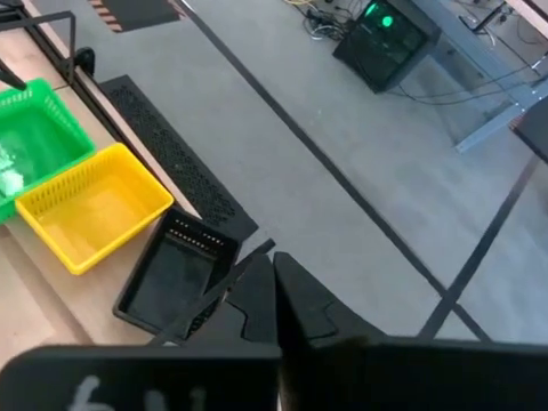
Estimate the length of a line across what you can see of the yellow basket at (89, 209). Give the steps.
Actual size: about 11.7 cm
Edge pixels: (69, 169), (124, 243)
Size in pixels = sqrt((124 - 69)^2 + (243 - 169)^2) = 92 px
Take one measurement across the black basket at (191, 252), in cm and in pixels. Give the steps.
Actual size: about 15.5 cm
Edge pixels: (148, 330), (206, 224)
Size in pixels = sqrt((206 - 148)^2 + (330 - 224)^2) = 121 px
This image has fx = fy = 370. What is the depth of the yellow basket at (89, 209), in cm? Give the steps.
Distance = focal length * actual size / size in pixels = 370 * 11.7 / 92 = 47.1 cm
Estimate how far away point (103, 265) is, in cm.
51.7
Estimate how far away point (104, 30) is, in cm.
199.6
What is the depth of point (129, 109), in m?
1.040
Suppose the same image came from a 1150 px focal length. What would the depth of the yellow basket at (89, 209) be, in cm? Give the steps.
Distance = focal length * actual size / size in pixels = 1150 * 11.7 / 92 = 146.2 cm
